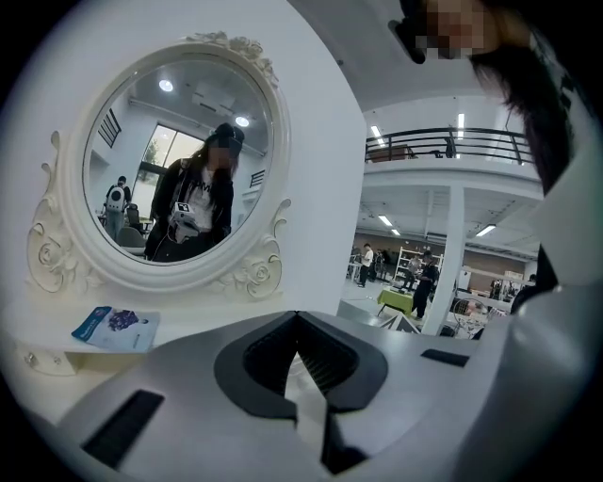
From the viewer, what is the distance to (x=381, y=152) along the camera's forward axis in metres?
2.663

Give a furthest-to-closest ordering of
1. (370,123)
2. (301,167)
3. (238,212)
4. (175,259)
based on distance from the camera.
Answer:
(370,123)
(301,167)
(238,212)
(175,259)

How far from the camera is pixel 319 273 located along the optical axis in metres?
0.624

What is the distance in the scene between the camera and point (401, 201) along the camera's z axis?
297.0cm

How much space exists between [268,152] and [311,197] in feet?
0.703

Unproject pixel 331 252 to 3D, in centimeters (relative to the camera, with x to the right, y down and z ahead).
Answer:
(15.3, 6.2, 67.1)

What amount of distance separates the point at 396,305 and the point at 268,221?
2909 mm

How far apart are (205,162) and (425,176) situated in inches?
117.18

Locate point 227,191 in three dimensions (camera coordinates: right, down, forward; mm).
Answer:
(-181, -122, 324)

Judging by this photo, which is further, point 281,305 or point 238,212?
point 281,305

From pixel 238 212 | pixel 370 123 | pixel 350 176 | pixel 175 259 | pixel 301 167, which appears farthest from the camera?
pixel 370 123

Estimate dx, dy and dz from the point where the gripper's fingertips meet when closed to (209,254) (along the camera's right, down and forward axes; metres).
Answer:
(-0.213, -0.020, 0.182)

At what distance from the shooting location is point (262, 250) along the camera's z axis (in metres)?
0.384

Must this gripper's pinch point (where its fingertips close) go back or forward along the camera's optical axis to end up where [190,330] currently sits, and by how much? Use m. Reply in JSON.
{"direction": "forward", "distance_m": 0.098}

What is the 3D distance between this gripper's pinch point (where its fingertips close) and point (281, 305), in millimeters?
409

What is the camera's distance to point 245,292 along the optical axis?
0.365m

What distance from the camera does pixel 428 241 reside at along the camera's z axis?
12.910ft

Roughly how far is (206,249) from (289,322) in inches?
11.72

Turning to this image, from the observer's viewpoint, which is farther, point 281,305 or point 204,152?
point 281,305

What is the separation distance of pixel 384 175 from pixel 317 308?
2.875m

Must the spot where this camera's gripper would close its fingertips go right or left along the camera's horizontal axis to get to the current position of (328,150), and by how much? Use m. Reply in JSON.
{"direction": "right", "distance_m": 0.116}

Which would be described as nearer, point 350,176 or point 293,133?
point 293,133

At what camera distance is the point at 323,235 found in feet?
1.966

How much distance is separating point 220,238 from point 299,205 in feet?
0.862

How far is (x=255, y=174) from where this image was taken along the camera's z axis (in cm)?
36.8

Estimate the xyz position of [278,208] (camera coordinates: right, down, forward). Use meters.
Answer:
(-0.059, -0.089, 0.392)

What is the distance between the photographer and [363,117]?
82.9cm
